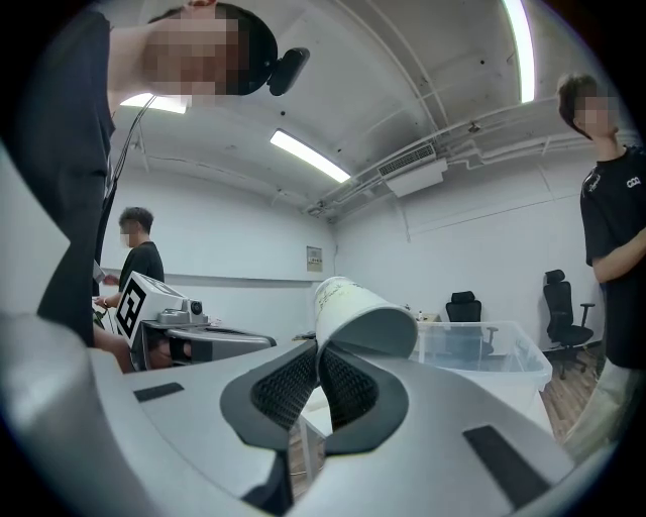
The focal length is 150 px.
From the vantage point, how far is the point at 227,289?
6.805ft

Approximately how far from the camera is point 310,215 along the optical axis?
11.010 feet

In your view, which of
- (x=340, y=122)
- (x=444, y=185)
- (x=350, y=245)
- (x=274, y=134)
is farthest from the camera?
(x=350, y=245)

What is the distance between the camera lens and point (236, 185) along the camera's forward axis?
7.435 ft

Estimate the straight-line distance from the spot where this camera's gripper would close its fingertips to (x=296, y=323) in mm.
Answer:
2921

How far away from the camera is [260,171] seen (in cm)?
220.6

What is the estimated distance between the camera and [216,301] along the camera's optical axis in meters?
1.934

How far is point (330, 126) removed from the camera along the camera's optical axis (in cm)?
173.0

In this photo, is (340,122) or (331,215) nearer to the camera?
(340,122)

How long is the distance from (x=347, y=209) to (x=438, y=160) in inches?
84.18

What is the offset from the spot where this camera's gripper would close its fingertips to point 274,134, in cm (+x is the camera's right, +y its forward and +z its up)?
(-49.3, 120.4, 140.0)

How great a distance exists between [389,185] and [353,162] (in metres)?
0.756

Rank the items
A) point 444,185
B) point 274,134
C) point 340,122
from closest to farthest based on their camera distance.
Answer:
1. point 274,134
2. point 340,122
3. point 444,185

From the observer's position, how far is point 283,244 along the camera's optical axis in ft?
9.151

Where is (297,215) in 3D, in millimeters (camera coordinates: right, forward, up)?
(-502, 3108, 962)

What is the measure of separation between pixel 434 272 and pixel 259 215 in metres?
3.117

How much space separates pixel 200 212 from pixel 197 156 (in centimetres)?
84.6

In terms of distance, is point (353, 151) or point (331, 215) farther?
point (331, 215)

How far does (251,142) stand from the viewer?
5.716 feet

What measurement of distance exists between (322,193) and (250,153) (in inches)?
61.33

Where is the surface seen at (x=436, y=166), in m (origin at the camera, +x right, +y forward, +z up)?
(1.652, 1.664, 1.365)

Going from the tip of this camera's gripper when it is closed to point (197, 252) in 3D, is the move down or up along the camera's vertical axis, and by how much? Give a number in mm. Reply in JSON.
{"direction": "up", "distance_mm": 173}

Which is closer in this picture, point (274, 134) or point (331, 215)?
point (274, 134)

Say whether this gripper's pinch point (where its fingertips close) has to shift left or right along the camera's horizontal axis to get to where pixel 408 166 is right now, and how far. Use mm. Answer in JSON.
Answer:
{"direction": "right", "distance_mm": 1270}

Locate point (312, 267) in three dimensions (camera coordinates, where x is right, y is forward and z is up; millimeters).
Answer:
(-183, 3172, -122)

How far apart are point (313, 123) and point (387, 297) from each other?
3.056m

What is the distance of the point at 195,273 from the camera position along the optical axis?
1.773m
